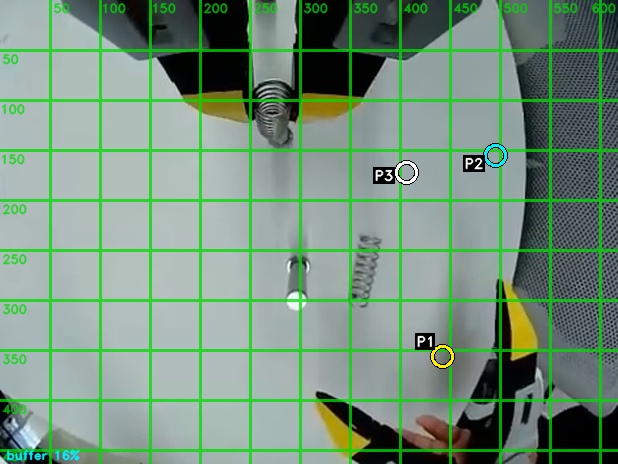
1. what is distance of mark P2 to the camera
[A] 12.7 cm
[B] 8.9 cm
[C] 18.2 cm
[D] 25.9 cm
[C] 18.2 cm
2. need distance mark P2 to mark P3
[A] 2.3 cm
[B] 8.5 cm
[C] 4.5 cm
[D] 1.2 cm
[B] 8.5 cm
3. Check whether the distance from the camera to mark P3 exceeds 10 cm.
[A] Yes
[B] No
[A] Yes
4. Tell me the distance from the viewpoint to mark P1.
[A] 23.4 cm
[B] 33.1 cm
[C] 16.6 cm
[A] 23.4 cm
